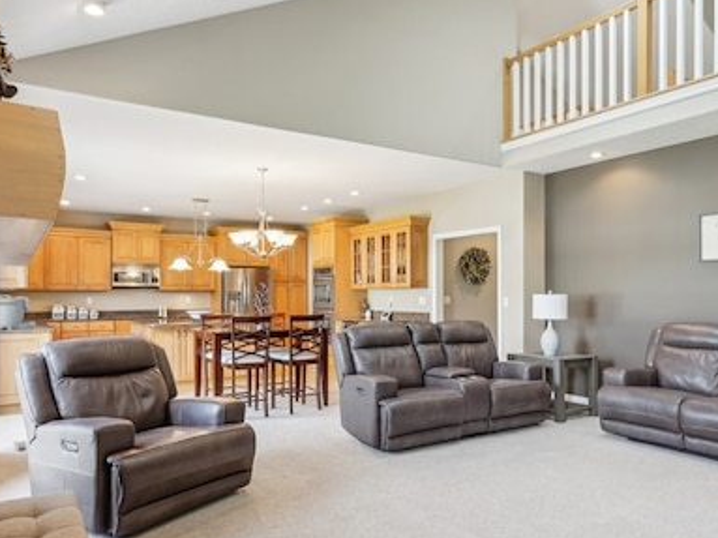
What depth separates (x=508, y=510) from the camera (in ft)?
10.4

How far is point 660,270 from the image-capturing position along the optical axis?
17.8 feet

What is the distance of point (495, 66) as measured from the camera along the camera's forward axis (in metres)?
6.26

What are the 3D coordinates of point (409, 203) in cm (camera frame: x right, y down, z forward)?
(74, -92, 808)

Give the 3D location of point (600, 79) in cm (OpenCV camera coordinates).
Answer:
(224, -174, 518)

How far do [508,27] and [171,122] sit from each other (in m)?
3.90

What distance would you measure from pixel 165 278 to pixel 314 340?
3989mm

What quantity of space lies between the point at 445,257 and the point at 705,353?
395 centimetres

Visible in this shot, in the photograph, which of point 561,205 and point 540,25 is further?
point 540,25

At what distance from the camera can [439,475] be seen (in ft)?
12.6

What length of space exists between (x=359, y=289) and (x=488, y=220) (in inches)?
120

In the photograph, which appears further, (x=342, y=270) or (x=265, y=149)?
(x=342, y=270)

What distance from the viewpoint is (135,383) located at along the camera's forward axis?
11.9 feet

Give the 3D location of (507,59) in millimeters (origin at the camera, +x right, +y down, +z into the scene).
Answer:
(1651, -2309, 6281)

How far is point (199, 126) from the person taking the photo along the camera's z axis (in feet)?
15.5

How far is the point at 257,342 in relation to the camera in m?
6.20

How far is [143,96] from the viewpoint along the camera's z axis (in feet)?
13.9

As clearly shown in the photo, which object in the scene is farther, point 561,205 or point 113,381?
point 561,205

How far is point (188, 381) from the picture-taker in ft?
26.2

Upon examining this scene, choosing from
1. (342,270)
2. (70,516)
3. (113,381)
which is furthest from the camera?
(342,270)

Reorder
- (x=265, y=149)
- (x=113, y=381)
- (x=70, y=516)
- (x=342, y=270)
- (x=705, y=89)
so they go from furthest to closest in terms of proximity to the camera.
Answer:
(x=342, y=270) → (x=265, y=149) → (x=705, y=89) → (x=113, y=381) → (x=70, y=516)

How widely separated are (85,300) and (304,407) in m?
4.46

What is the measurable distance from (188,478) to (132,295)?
262 inches
